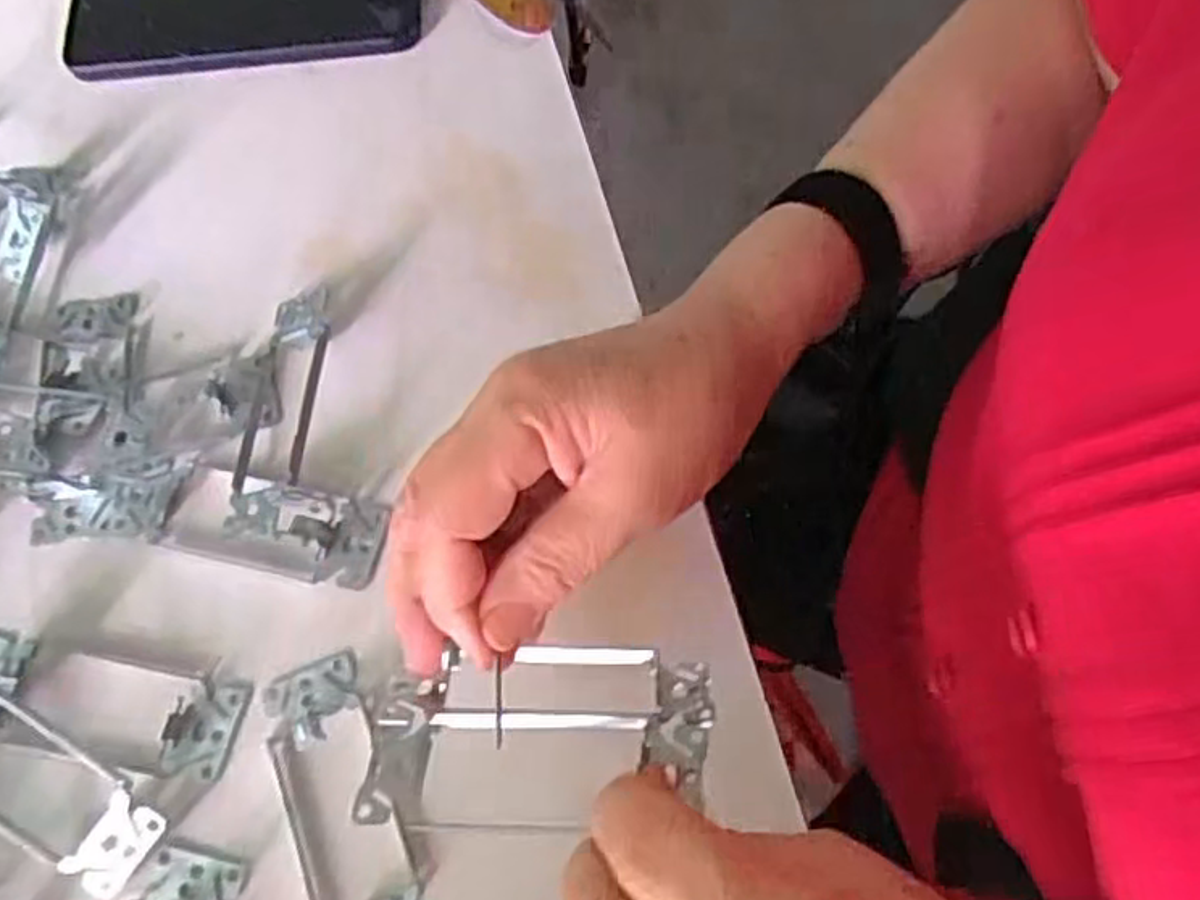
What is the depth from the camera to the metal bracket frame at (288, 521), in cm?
36.8
